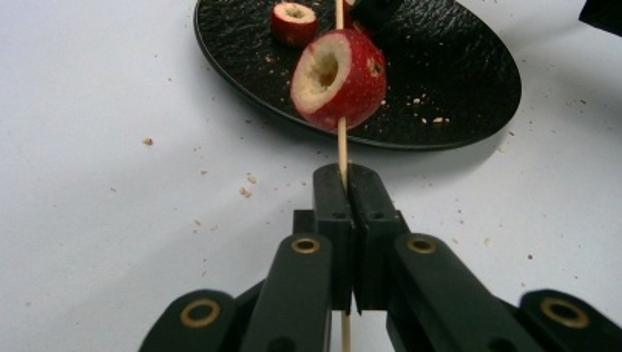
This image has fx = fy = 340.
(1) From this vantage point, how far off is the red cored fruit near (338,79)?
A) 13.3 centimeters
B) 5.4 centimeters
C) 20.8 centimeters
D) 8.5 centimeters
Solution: D) 8.5 centimeters
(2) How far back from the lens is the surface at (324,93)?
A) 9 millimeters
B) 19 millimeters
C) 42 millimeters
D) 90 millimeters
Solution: D) 90 millimeters
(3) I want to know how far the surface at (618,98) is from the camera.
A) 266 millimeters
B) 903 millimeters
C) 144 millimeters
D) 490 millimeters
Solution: A) 266 millimeters
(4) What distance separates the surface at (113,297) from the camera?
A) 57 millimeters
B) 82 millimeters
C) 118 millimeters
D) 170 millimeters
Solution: C) 118 millimeters
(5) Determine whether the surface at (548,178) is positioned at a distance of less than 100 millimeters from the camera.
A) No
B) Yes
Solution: A) No
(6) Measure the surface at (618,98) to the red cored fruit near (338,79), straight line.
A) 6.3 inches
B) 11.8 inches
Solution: B) 11.8 inches
